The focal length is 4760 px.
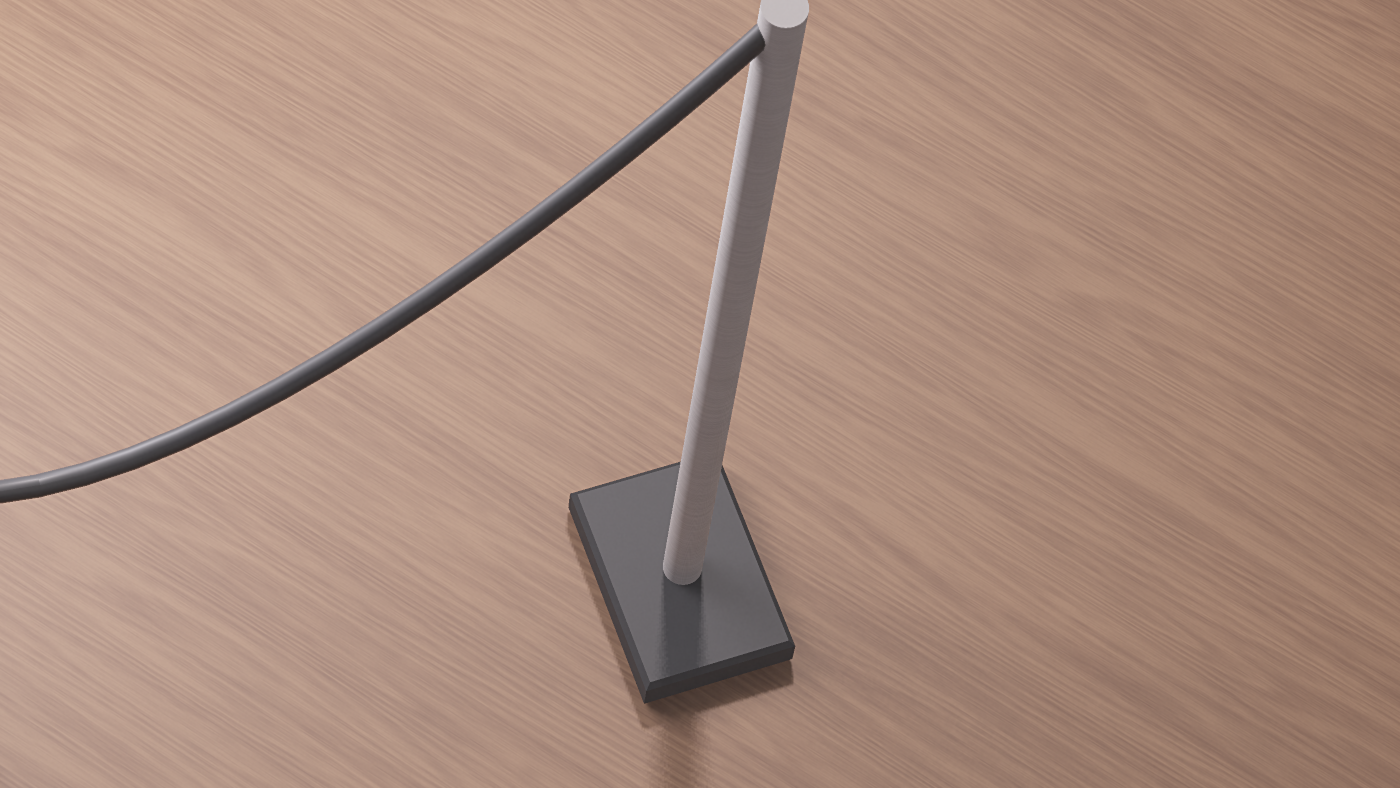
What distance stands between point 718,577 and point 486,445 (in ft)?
0.330

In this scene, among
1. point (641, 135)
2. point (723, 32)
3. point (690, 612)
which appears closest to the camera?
point (641, 135)

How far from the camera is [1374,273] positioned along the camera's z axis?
1.770 metres

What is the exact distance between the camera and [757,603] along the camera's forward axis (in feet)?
5.482

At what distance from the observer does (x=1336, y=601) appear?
1.706 meters

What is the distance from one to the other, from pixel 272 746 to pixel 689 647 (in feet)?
0.488

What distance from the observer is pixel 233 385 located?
1710 mm

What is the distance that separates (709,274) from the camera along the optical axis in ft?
5.731

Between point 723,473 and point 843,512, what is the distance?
0.154ft

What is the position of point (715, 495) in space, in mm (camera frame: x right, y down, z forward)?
(5, 34, 1618)

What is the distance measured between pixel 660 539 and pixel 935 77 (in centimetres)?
23.0

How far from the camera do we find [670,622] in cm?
166.5

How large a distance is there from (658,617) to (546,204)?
11.75 inches

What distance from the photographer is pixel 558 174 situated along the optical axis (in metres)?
1.761

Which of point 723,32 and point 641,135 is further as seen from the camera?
point 723,32

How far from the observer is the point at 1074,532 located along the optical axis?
1.711 metres

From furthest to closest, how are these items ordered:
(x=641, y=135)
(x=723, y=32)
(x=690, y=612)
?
(x=723, y=32) → (x=690, y=612) → (x=641, y=135)

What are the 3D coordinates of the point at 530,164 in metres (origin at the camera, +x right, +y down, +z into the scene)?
(-0.063, -0.085, 1.762)

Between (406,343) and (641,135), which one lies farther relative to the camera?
(406,343)

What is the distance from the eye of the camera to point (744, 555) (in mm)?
1679

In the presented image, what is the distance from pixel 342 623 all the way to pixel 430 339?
0.385 ft

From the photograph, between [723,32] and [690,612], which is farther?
[723,32]

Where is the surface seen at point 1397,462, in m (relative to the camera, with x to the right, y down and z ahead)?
(0.254, 0.025, 1.734)
